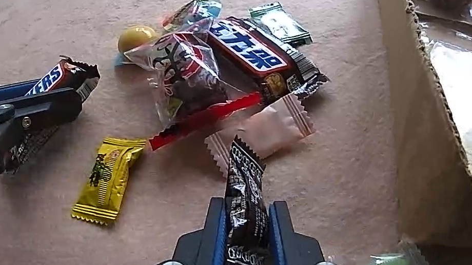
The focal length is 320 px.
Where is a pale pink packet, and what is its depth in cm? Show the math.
Pixel: (283, 123)
Opposite edges: (214, 159), (305, 111)
Apparent size = √((305 − 214)² + (159 − 111)²) = 103 px
True size ≈ 4.9 cm
Depth = focal length × true size / apparent size = 320 × 4.9 / 103 = 15.2 cm
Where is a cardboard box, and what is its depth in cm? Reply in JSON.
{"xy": [443, 208], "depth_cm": 8.3}
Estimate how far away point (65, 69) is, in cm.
15.5
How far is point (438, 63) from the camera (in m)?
0.126
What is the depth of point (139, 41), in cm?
18.3
